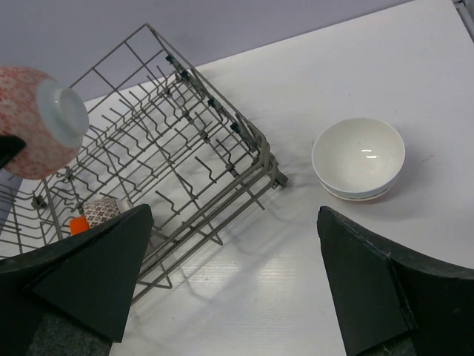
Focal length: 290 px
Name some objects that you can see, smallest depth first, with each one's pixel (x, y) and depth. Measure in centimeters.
1. white bowl: [361, 159]; 45.0 cm
2. metal wire dish rack: [160, 136]; 63.3 cm

